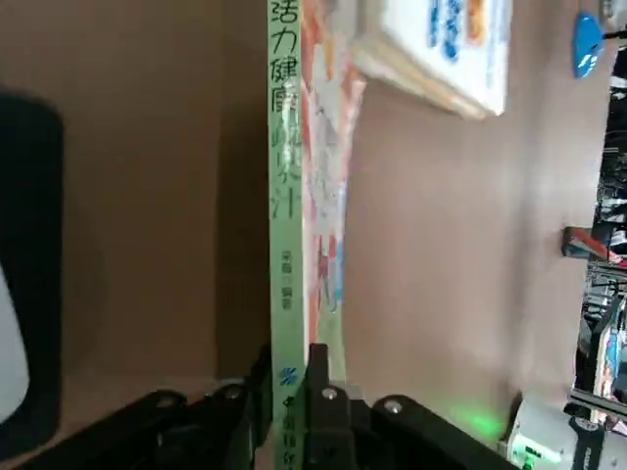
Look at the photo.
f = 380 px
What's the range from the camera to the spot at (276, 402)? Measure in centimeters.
The spot at (276, 402) sits about 13.0 centimeters away.
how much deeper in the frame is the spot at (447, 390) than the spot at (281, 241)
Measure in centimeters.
Close to 38.6 centimeters.
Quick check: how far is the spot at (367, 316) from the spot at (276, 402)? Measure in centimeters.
Looks like 24.4 centimeters.
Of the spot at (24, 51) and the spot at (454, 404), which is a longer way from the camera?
The spot at (454, 404) is the farther one.
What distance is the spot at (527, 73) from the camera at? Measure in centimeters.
Its depth is about 62.8 centimeters.
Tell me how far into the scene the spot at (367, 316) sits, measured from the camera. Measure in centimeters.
Roughly 36.5 centimeters.
